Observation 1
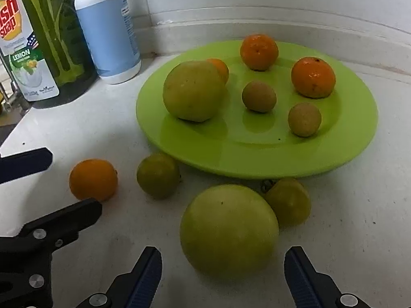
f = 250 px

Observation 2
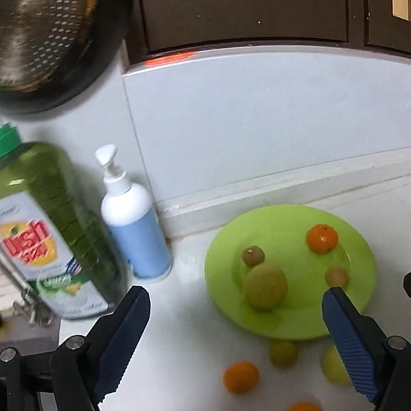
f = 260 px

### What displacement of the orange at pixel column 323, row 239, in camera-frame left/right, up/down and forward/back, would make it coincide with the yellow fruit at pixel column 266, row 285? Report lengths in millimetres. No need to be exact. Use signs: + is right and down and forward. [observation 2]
(-82, +43, -62)

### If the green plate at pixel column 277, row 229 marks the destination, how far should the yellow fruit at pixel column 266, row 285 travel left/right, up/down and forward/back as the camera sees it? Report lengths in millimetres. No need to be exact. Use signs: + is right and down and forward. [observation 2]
(+31, -54, +117)

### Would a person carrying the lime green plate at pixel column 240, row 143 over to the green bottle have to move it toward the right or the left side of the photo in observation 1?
left

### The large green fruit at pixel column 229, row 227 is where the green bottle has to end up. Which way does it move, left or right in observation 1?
right

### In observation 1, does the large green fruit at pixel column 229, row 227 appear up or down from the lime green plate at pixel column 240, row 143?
down

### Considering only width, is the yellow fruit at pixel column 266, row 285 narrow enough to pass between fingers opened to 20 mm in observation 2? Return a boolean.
False

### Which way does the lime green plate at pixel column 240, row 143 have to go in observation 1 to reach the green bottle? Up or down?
up

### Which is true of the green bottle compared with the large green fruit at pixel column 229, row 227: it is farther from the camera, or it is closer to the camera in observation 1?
farther

